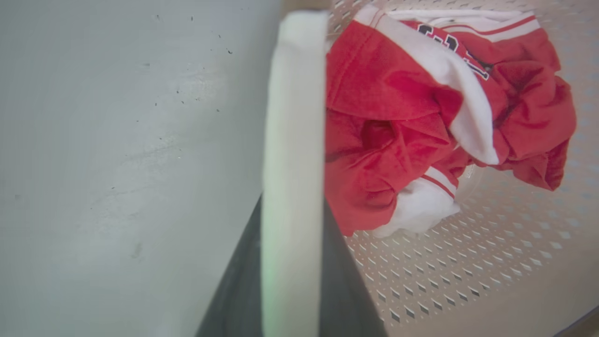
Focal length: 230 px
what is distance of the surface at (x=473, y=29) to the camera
18.2 centimetres
